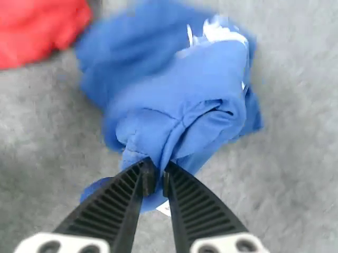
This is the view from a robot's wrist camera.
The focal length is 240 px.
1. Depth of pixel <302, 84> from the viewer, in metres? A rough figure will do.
0.28
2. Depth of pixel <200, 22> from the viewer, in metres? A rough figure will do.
0.24
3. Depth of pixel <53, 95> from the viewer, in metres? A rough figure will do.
0.26
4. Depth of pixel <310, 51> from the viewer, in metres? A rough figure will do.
0.28
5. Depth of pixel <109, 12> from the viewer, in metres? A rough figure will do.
0.26
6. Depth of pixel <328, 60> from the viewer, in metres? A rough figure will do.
0.28
